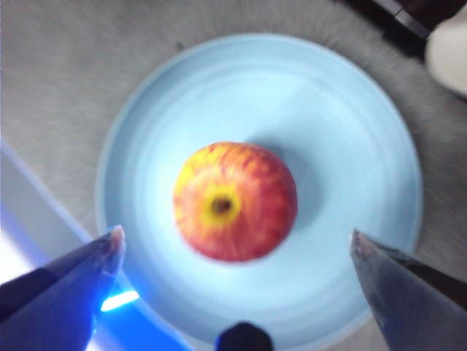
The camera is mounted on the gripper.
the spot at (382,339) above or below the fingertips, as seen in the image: below
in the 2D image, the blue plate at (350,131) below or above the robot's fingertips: above
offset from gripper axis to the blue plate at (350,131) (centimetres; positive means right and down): (7, -2)
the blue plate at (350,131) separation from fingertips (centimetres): 12
